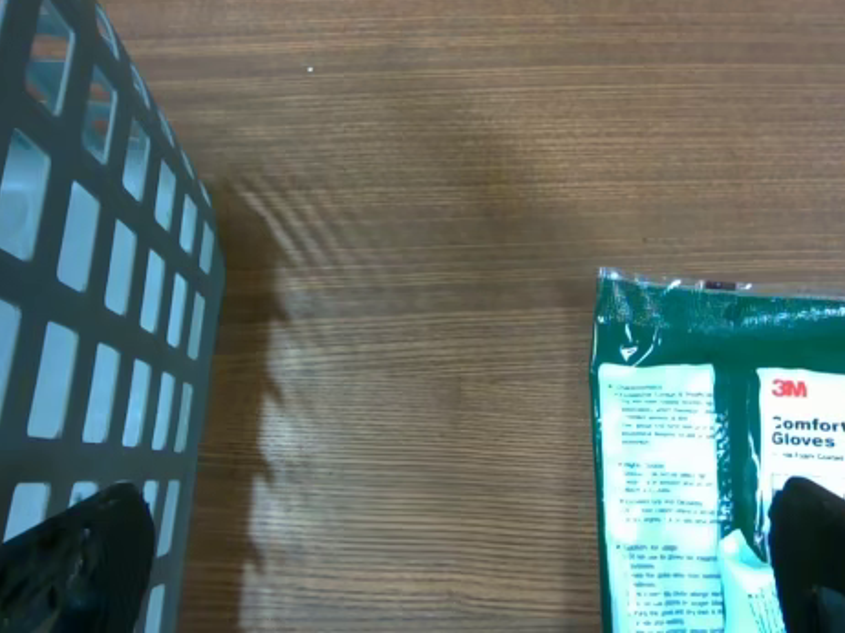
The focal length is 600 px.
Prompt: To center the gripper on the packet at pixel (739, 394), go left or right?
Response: right

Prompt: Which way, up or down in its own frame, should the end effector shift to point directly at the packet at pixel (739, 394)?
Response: down

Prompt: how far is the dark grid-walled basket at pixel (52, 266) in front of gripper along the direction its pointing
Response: about 6.1 cm

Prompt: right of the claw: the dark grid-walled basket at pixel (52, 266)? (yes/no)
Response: no

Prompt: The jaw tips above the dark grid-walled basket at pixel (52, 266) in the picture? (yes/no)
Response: no

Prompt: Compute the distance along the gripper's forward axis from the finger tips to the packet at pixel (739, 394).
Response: about 15.2 cm

